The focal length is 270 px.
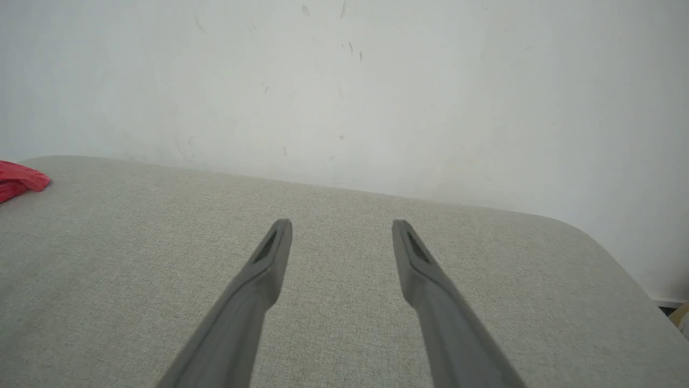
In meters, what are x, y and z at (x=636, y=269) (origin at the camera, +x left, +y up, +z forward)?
(-0.666, -0.128, 0.573)

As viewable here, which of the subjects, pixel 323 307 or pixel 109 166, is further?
pixel 109 166

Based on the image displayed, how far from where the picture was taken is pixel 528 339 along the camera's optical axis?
9.10 inches

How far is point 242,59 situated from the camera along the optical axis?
0.487 meters

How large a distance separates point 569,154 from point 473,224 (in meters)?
0.276

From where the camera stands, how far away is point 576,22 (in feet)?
1.215

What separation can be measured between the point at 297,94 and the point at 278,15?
12.5 centimetres

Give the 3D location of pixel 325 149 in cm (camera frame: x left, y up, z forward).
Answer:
(4.1, 13.8, 56.0)

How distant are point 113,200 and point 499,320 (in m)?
0.507

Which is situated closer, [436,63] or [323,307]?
[323,307]

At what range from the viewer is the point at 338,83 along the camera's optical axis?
48.3cm

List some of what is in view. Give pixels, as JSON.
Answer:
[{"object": "garment", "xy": [18, 181]}]

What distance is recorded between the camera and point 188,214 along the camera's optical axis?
0.349 metres

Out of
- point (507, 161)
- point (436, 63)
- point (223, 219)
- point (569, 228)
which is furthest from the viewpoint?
point (507, 161)

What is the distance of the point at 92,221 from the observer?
322 mm

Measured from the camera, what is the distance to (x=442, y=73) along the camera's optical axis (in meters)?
0.443

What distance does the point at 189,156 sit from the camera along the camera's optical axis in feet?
2.079

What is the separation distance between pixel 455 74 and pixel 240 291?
1.618 ft
